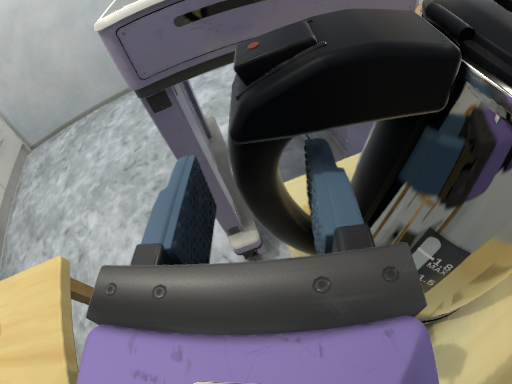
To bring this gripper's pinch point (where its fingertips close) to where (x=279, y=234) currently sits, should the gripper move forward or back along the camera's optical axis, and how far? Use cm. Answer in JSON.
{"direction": "forward", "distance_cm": 3.1}

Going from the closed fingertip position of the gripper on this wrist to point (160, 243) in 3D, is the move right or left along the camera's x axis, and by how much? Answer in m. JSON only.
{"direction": "left", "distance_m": 0.033}

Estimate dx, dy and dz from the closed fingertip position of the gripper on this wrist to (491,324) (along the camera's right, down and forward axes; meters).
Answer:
(0.237, 0.141, 0.033)

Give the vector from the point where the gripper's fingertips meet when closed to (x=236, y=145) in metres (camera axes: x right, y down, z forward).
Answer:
(-0.007, -0.009, -0.036)

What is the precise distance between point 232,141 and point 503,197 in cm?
10.4

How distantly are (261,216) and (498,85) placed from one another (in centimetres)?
12.3

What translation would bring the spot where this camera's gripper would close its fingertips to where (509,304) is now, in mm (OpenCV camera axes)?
(268, 127, 36)

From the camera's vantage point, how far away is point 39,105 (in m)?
1.709

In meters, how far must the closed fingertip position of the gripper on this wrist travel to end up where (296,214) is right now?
0.049

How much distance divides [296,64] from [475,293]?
0.160 metres

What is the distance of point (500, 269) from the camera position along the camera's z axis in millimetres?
86

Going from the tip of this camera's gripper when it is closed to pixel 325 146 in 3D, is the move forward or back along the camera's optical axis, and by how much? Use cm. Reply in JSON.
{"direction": "back", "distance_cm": 2.4}

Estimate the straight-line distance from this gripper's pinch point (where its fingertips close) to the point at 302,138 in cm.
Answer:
119.6

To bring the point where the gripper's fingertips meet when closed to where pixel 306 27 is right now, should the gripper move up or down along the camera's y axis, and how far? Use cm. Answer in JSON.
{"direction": "up", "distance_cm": 4.3}

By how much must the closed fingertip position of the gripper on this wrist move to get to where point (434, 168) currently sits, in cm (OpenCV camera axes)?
(7.0, -0.1, -4.5)

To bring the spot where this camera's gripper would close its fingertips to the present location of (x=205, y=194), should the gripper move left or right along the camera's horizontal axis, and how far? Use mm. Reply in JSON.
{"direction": "left", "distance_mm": 25}

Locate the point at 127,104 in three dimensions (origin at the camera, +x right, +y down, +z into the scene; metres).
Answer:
(-1.060, -0.721, 1.912)

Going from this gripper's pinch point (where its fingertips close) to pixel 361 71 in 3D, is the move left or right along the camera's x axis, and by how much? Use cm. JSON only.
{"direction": "right", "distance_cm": 2.9}

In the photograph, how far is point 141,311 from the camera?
0.062 m

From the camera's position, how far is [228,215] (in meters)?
0.784
